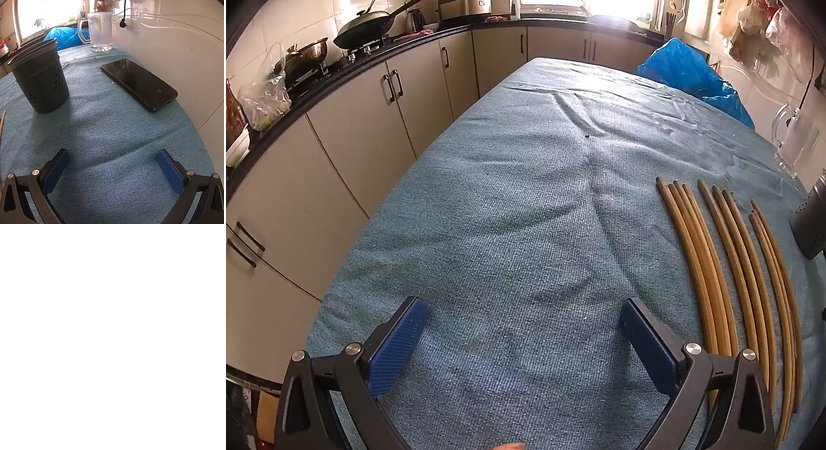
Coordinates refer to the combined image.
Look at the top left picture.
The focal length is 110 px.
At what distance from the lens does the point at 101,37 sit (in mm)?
287

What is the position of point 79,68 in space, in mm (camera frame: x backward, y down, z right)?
(-241, -111, -81)

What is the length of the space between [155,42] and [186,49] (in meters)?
0.141

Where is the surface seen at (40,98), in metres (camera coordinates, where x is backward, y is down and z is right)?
(-0.121, -0.020, -0.098)

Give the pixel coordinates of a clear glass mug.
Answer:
(99, 29)

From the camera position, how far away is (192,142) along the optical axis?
4.49 inches

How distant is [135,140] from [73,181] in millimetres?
85

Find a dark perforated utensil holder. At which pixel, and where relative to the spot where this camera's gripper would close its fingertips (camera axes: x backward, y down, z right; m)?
(40, 79), offset (0.021, -0.088, -0.091)

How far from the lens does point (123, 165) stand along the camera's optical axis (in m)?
0.101

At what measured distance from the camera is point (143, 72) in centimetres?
20.2

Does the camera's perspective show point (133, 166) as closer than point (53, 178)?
No

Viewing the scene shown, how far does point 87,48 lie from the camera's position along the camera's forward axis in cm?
35.7

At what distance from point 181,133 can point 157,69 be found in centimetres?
30.6

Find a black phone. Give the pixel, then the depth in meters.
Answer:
(139, 82), 0.180 meters

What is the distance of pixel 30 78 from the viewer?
93 mm

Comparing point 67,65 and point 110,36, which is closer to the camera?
point 67,65

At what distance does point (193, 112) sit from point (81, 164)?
0.303m

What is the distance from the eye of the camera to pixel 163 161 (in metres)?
0.087

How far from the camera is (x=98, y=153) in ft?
0.365

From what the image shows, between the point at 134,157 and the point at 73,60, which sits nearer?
the point at 134,157
